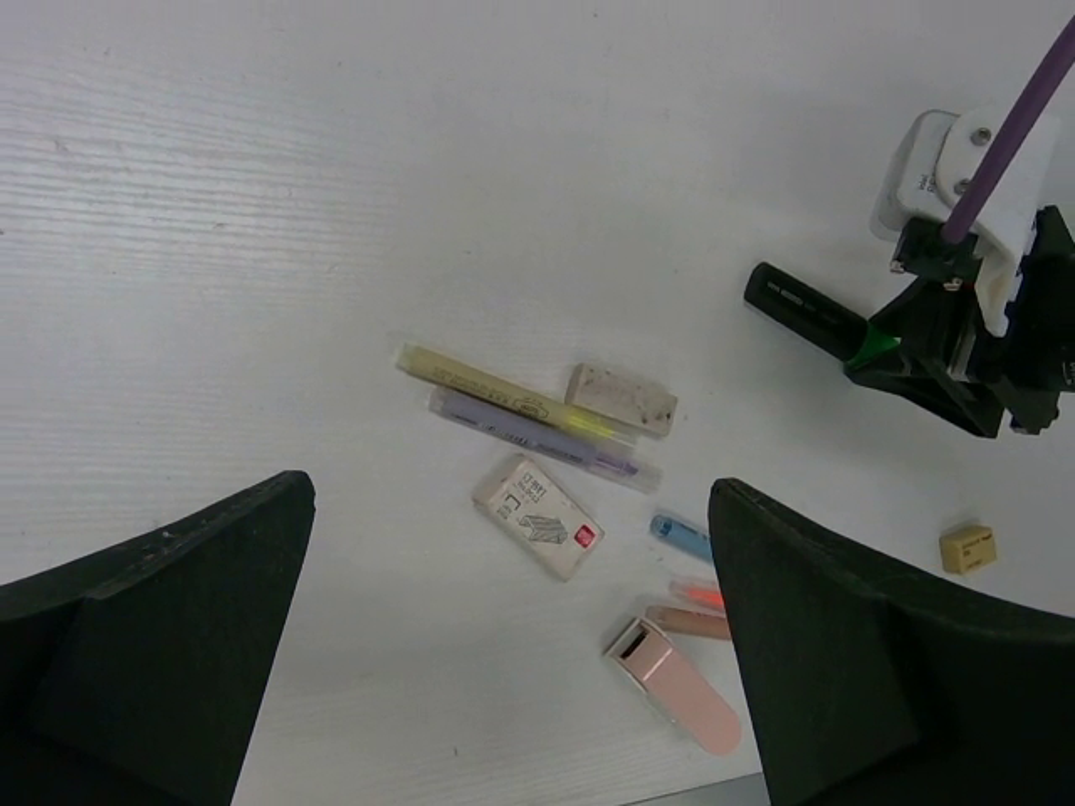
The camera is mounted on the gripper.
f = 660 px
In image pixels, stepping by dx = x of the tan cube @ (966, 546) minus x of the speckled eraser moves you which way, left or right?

right

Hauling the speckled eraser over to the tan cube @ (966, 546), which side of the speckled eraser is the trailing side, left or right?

left

